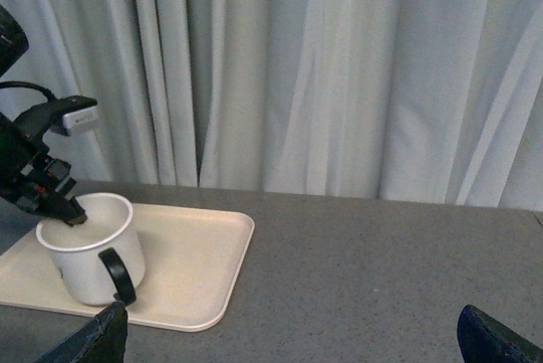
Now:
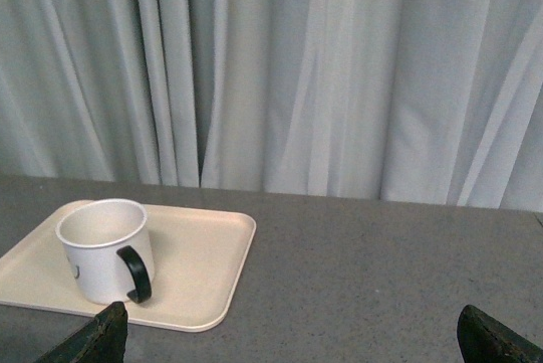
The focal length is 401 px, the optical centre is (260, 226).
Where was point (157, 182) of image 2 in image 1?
[155, 182]
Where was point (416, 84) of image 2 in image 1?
[414, 83]
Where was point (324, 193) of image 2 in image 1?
[323, 192]
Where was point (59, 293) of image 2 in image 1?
[57, 293]
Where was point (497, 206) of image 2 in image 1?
[495, 205]
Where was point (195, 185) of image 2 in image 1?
[193, 185]
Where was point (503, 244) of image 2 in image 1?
[502, 243]
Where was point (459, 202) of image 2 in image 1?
[457, 201]
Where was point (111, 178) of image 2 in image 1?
[110, 178]
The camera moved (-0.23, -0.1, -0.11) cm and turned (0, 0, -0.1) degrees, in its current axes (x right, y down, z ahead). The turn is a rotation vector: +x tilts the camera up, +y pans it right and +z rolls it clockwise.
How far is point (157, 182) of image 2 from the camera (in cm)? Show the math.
Same point in image 1: (155, 182)
Lens distortion: small
Without the rotation = (155, 182) rotated by (0, 0, 0.1) degrees = (155, 182)
Disparity in x = 155 - 157 = -2 px, too small to triangulate
Depth ~ 71.2 cm
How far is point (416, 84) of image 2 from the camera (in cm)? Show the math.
Same point in image 1: (414, 83)
Lens distortion: small
Without the rotation = (414, 83) rotated by (0, 0, 0.1) degrees = (414, 83)
Disparity in x = 414 - 416 = -2 px, too small to triangulate
Depth ~ 52.2 cm
